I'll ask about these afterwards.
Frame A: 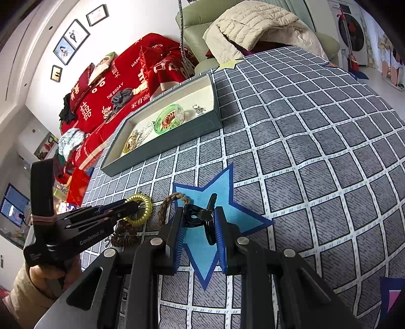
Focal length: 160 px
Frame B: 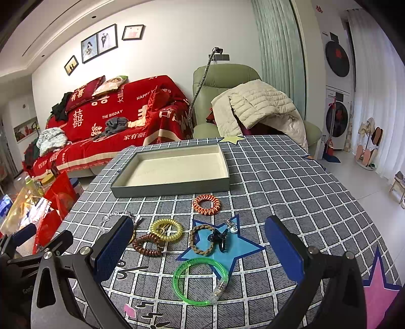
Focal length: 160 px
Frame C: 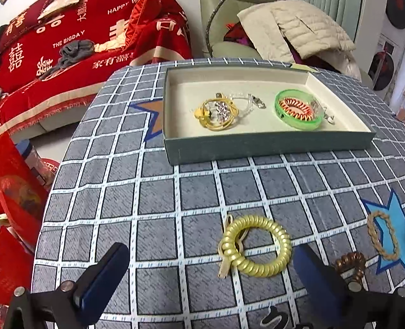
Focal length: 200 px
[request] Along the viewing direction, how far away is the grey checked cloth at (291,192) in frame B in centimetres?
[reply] 30.7cm or so.
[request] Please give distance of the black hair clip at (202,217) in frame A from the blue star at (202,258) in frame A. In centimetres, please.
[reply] Roughly 5.2cm.
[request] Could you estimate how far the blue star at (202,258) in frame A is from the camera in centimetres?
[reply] Somewhere near 13.6cm.
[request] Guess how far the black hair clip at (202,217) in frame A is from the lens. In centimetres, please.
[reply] That's 11.8cm.
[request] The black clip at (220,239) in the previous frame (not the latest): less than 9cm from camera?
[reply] no
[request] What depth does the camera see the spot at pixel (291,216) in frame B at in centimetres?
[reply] Estimated at 25.1cm.
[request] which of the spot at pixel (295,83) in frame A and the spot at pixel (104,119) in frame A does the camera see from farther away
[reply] Looks like the spot at pixel (104,119) in frame A.
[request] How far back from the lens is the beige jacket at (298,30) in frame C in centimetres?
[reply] It's about 56.0cm away.
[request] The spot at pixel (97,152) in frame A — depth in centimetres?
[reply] 141.5cm or so.
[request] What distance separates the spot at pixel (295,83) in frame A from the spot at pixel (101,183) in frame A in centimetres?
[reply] ~49.5cm
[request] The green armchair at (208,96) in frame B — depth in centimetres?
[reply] The green armchair at (208,96) in frame B sits about 129.5cm away.
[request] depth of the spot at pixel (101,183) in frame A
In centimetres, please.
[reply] The camera is 35.1cm from the spot at pixel (101,183) in frame A.
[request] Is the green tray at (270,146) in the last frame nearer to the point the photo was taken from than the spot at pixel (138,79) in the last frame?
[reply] yes
